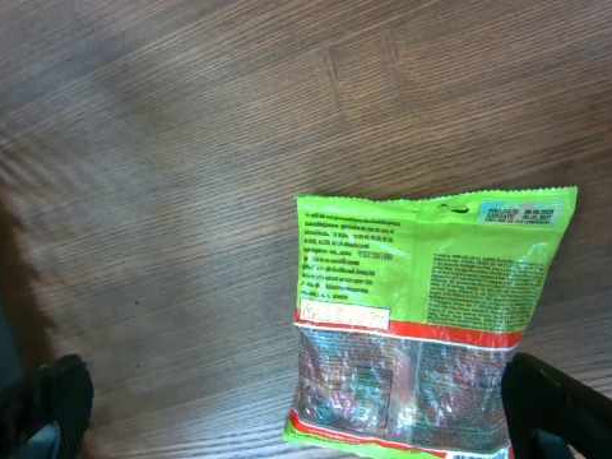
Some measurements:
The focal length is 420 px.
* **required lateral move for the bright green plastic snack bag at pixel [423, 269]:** Right
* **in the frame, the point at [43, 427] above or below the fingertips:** Below
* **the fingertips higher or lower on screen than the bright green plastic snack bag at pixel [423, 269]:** Lower
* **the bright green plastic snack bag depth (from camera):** 22.1 cm
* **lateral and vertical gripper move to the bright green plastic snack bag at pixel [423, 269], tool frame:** 6.7 cm right, 4.4 cm down
